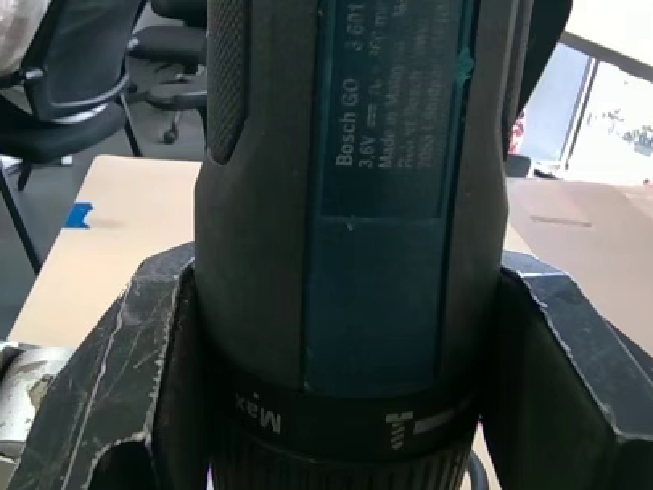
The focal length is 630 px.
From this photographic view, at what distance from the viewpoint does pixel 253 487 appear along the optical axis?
0.270 ft

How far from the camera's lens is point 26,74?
1372 mm

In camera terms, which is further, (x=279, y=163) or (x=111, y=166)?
(x=111, y=166)

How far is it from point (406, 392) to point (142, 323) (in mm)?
30

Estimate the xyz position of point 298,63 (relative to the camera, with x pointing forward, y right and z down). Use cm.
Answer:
(5.9, -0.3, -1.7)

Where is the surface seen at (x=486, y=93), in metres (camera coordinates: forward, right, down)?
(0.062, 0.016, -0.015)

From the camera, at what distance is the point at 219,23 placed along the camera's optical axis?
62mm

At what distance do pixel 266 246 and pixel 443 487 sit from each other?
41mm

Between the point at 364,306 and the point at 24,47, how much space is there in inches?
61.21

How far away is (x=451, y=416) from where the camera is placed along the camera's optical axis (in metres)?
0.077

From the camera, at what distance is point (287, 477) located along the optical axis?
0.254ft

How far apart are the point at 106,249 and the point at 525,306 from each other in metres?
0.417

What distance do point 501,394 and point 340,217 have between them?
0.032 meters

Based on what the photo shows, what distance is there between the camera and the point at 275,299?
6.8 cm

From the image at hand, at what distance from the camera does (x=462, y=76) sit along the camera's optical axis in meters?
0.060

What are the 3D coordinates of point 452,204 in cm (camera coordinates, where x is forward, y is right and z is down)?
(6.5, 1.3, -0.4)

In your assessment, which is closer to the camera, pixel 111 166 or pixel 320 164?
pixel 320 164

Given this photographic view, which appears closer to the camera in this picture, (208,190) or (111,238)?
(208,190)

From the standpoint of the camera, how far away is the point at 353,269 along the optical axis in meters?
0.065

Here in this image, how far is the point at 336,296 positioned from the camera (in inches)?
2.60
